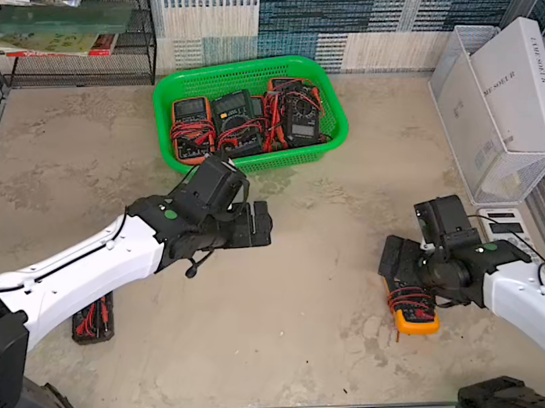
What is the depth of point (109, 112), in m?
1.187
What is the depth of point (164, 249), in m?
0.579
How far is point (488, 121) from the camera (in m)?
0.927
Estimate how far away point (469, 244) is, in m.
0.689
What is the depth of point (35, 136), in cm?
113.9
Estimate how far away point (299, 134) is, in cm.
98.4
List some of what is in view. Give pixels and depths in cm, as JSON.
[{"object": "black clamp multimeter", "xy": [301, 103], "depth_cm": 99.7}, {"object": "green multimeter", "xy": [238, 136], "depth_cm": 99.9}, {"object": "green plastic basket", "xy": [250, 74], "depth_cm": 114.4}, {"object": "black wire shelf", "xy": [106, 36], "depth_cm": 106.6}, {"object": "clear plastic bin", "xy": [492, 175], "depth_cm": 94.4}, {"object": "white box", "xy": [514, 74], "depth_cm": 95.2}]
